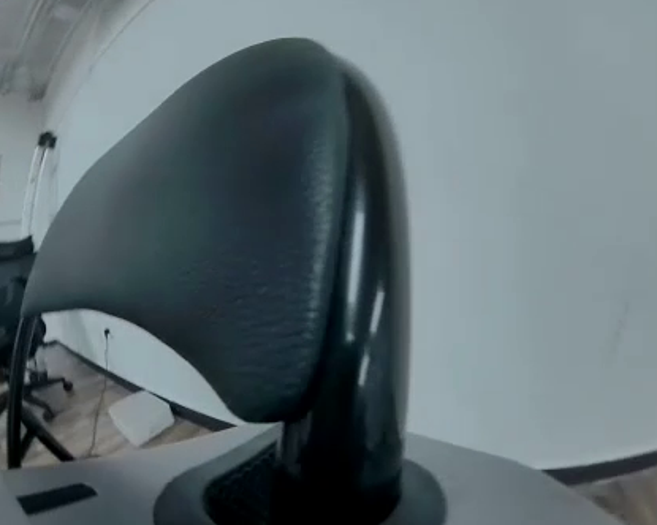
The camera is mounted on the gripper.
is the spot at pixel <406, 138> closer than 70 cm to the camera Yes.
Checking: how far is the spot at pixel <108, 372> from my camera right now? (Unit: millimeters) Approx. 1009 mm.
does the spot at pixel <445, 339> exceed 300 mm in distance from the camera Yes.
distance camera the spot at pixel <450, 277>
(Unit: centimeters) Approx. 45 cm.
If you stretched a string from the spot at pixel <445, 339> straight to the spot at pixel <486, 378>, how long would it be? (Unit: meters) Approx. 0.13 m.
